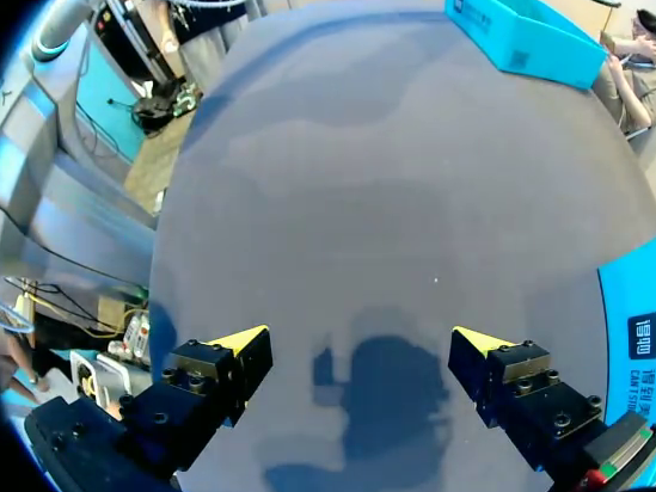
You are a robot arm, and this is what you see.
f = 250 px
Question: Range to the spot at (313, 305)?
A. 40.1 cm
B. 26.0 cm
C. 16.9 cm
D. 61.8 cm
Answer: B.

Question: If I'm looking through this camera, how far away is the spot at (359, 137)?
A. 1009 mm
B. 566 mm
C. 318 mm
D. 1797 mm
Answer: C.

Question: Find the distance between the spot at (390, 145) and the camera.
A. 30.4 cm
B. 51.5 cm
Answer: A.

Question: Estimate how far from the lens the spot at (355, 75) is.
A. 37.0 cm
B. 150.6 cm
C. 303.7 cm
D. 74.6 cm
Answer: A.

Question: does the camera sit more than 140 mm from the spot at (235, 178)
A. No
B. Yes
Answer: B.

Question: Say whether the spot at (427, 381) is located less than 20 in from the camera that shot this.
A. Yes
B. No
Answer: A.

